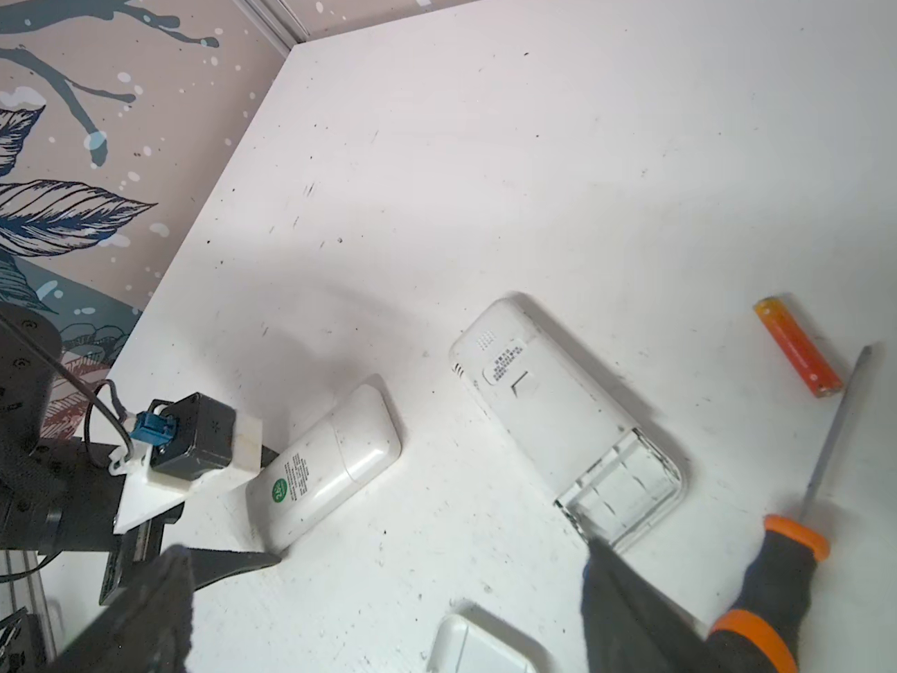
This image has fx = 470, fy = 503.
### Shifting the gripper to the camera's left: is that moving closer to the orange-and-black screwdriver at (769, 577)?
No

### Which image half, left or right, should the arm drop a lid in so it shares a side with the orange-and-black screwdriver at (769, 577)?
Right

